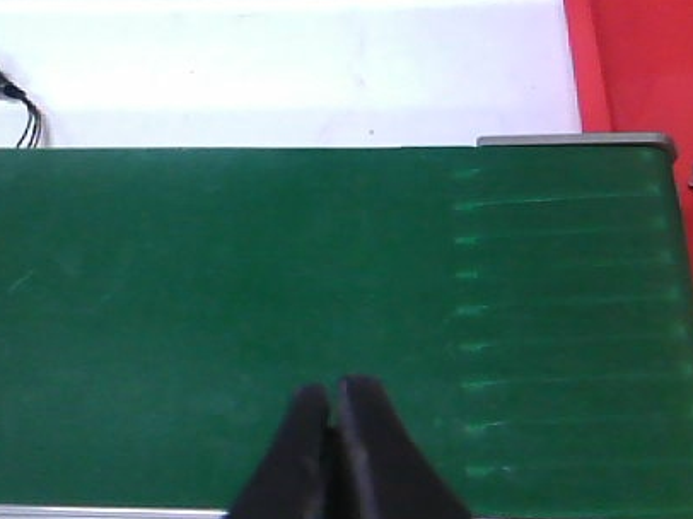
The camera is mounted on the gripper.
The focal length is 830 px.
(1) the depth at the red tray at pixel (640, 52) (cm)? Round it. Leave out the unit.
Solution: 44
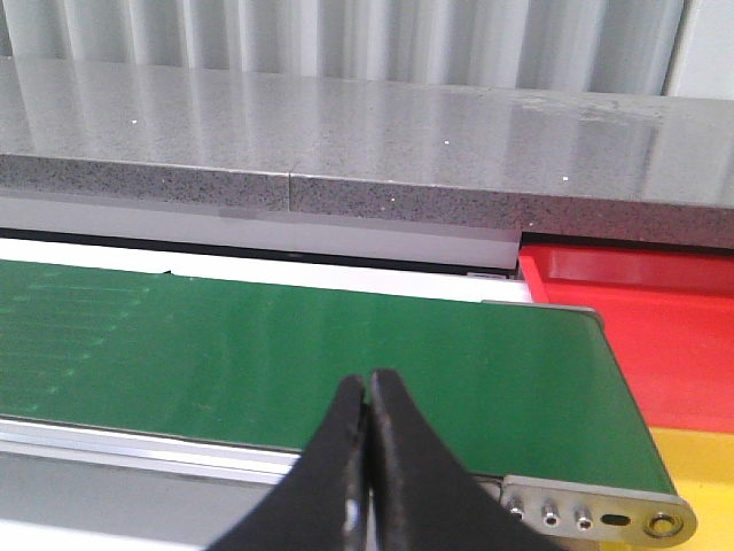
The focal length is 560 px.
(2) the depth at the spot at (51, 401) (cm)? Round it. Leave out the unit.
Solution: 27
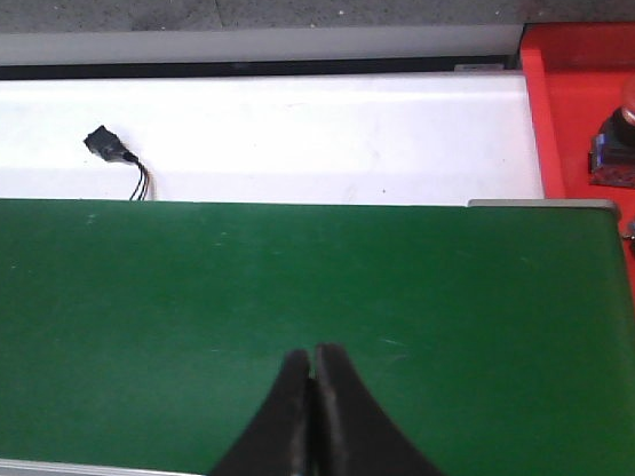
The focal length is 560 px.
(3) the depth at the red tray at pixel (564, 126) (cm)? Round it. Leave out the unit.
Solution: 41
